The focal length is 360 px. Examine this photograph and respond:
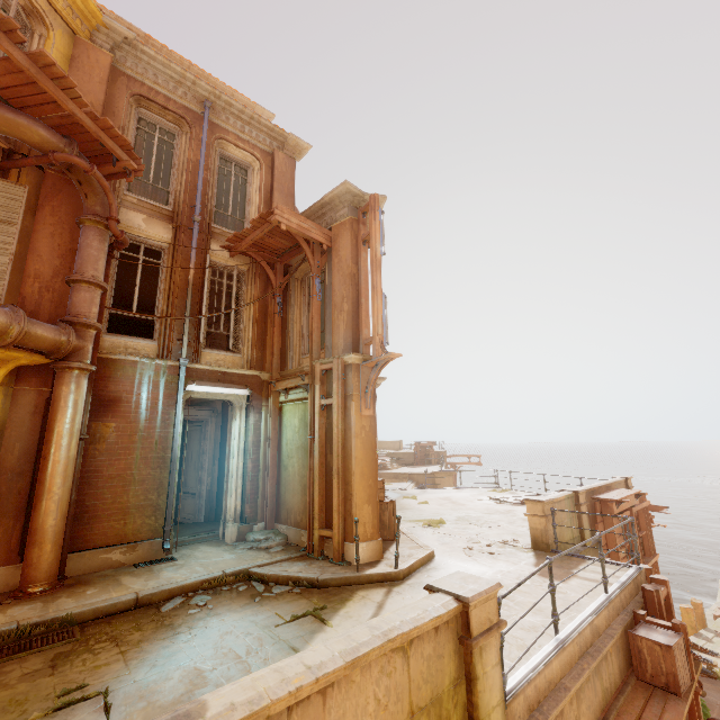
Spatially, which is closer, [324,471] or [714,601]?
[324,471]

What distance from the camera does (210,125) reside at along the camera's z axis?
11.0 m

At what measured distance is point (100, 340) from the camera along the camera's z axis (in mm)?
8383

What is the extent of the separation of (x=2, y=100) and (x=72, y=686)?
31.2 feet

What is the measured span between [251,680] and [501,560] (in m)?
7.42

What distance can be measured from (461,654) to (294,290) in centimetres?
990

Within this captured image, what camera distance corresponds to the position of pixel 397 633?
2.90 meters

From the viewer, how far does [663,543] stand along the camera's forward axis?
118 ft

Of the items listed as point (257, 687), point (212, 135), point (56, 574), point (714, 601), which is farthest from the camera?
point (714, 601)

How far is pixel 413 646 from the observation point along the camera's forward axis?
9.98 ft

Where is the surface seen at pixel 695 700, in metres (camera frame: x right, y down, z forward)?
(5.17, 5.24, 5.54)

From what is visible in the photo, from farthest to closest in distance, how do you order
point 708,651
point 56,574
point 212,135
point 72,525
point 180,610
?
1. point 708,651
2. point 212,135
3. point 72,525
4. point 56,574
5. point 180,610

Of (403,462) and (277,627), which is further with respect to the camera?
(403,462)

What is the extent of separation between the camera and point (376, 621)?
3055 millimetres

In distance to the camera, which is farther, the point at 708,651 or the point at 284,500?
the point at 708,651

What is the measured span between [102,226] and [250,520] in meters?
7.86

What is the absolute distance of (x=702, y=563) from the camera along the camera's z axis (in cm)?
3042

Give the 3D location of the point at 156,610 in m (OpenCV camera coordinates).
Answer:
(-3.38, 4.16, 5.99)

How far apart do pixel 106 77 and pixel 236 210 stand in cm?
421

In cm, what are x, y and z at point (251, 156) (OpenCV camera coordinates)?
(-360, -673, 1193)

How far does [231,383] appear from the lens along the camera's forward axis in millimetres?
9883

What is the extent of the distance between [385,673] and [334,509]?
520 cm

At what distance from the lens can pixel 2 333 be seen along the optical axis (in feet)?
19.5
